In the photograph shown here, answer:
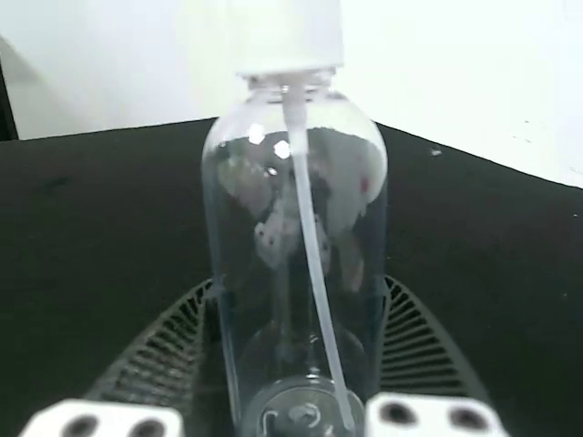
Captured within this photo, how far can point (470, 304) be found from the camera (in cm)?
18.9

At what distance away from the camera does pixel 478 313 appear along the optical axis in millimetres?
185

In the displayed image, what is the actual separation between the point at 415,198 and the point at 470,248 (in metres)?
0.057

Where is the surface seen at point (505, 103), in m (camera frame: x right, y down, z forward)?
(0.183, -0.093, 0.347)

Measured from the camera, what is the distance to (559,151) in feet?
1.067

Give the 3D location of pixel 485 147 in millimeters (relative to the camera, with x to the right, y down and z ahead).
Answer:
(177, -60, 369)

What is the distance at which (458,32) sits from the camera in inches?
14.15

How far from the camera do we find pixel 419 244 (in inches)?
9.00

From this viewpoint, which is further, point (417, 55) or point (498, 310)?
point (417, 55)

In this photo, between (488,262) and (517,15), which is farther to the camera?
(517,15)

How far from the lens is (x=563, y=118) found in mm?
318

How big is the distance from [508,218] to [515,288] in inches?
2.79

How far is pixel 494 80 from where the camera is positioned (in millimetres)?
350

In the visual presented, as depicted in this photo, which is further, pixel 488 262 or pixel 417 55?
pixel 417 55

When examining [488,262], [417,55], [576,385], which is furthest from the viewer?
[417,55]

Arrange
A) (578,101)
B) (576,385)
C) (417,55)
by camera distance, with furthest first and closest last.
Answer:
(417,55) → (578,101) → (576,385)

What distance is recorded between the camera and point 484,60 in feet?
1.151

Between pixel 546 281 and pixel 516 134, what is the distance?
0.601 feet

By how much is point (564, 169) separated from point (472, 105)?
0.303ft

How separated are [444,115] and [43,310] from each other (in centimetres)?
35.9

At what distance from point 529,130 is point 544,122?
0.012 metres

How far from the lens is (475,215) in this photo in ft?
0.855

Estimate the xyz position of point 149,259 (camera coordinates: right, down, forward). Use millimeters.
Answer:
(-64, 22, 196)
